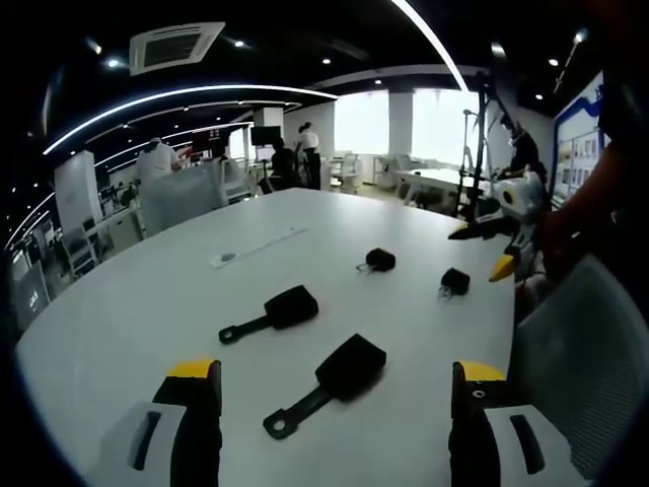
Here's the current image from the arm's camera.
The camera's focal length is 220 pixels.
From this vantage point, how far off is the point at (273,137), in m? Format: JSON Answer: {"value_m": 3.013}
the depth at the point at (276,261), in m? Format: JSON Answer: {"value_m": 0.459}
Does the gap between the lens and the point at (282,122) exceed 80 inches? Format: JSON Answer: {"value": true}
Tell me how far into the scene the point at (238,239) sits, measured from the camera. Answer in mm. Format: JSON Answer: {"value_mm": 568}
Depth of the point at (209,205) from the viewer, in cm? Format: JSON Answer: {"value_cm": 91.2}
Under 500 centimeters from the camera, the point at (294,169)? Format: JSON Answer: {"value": true}
